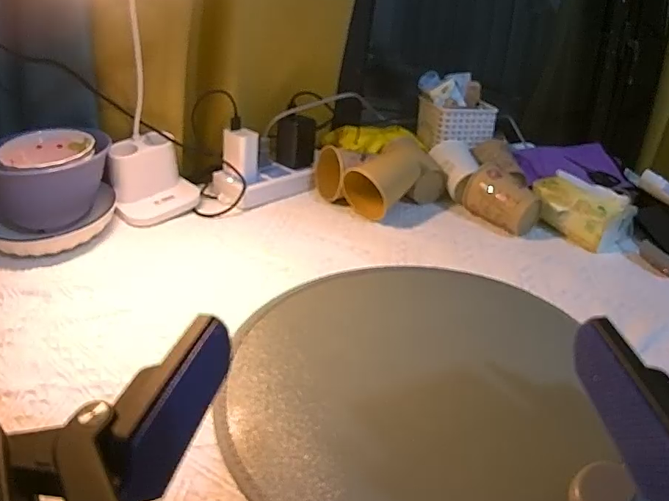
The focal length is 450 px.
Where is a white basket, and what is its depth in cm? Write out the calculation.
Pixel: (440, 124)
Opposite edges: (418, 120), (495, 128)
Size in the image = √((495 - 418)² + (128 - 120)²) = 77 px
True size ≈ 12.0 cm
Distance from the camera = focal length · true size / size in the image = 450 · 12.0 / 77 = 70.1 cm
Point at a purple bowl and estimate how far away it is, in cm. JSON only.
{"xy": [40, 200], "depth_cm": 33.3}
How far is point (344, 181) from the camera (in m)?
0.536
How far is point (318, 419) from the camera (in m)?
0.259
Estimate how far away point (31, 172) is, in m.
0.314
